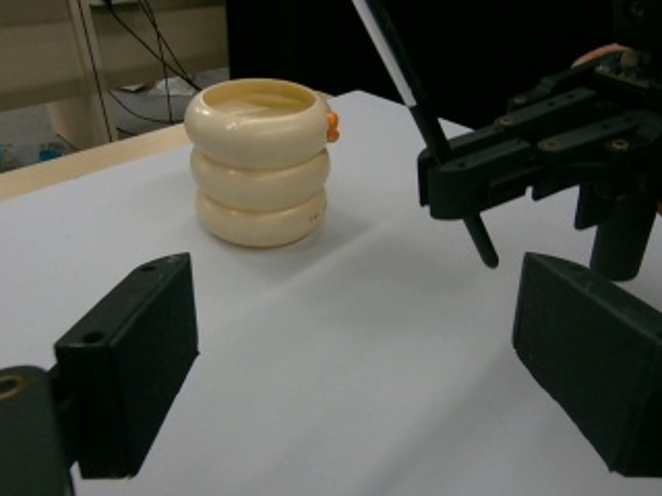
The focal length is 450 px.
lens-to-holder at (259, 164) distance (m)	0.284
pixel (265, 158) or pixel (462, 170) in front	pixel (462, 170)
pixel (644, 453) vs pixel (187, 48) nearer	pixel (644, 453)
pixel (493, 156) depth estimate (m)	0.170
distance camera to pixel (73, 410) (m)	0.062
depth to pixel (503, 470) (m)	0.212
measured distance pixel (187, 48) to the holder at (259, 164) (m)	1.645
